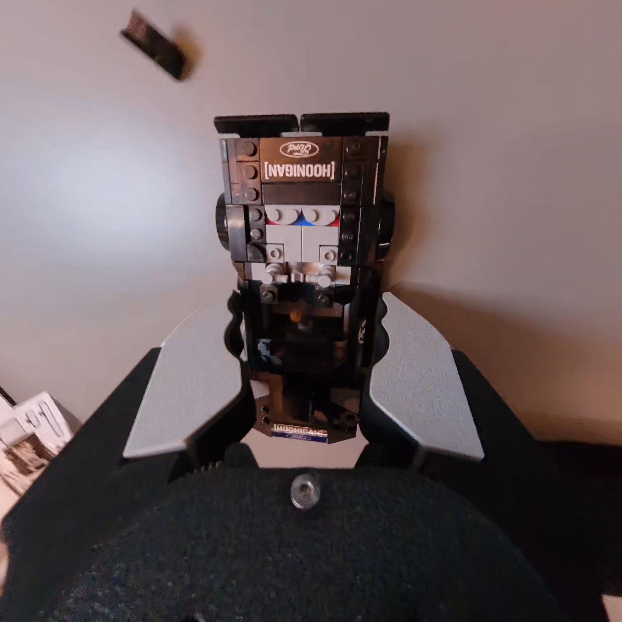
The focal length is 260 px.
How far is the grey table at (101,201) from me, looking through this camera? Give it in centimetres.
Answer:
Around 14.5 centimetres
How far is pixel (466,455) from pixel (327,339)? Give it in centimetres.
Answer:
Around 7.7 centimetres
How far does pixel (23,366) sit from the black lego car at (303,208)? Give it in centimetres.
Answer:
Around 25.2 centimetres
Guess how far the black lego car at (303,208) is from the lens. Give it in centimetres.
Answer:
Around 10.8 centimetres
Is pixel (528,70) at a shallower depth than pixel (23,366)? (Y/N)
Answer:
Y
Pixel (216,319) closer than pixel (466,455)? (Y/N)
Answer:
N
